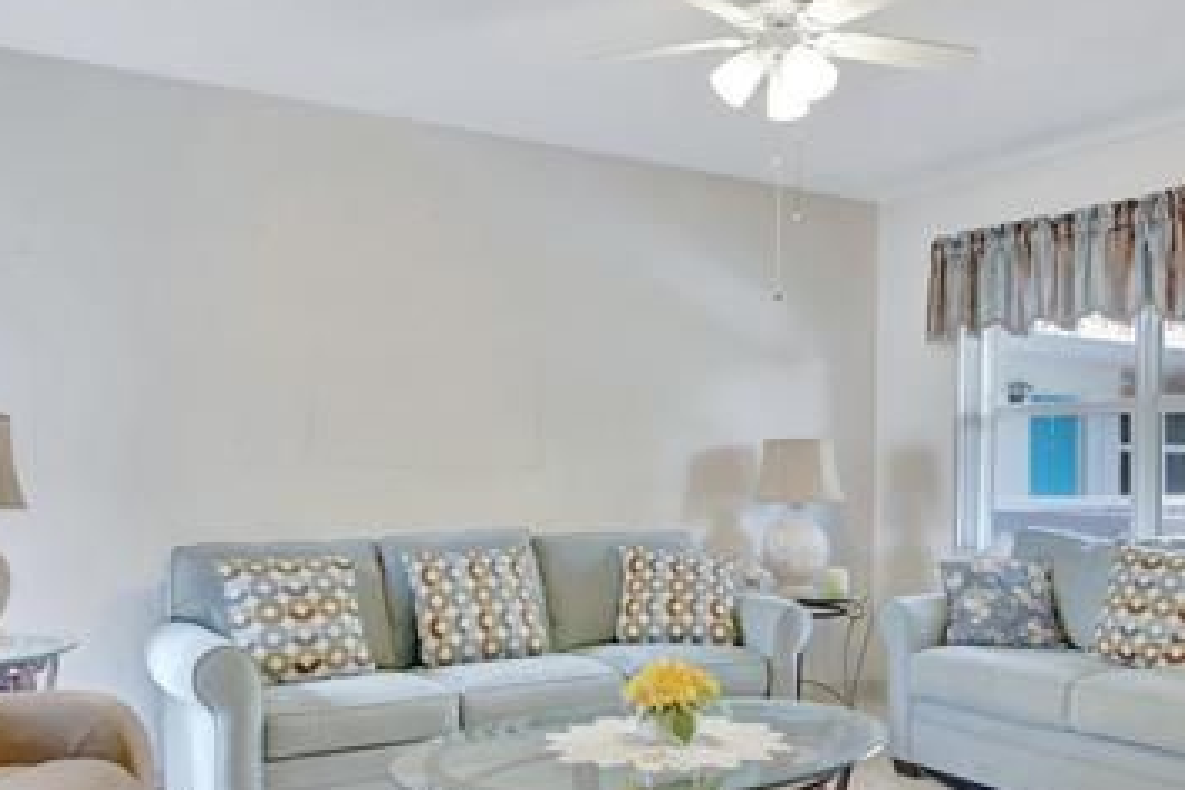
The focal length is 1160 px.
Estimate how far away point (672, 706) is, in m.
2.72
